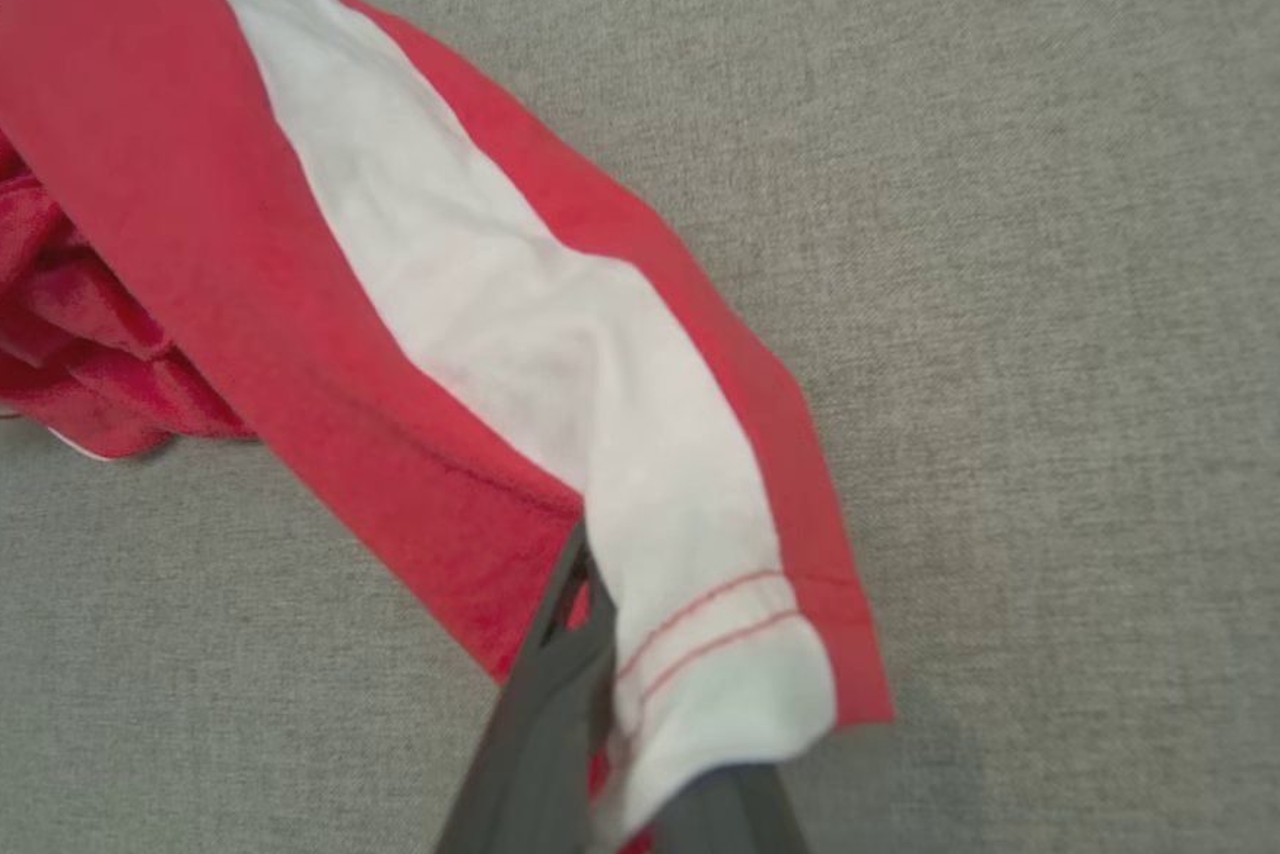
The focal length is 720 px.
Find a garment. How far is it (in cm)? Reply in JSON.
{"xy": [450, 317], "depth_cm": 10.8}
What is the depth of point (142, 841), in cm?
15.2
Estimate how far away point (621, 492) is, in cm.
8.4
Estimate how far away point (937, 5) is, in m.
0.14
